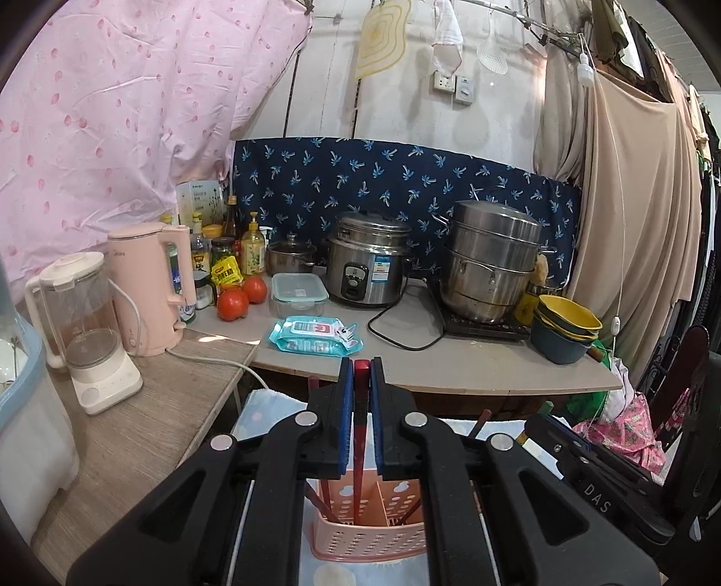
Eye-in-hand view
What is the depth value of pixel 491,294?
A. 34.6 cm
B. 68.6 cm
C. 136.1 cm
B
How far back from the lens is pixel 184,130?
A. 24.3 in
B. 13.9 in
A
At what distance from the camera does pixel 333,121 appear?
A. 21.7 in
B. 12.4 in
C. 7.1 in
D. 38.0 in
D
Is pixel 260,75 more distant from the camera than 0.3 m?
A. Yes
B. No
A
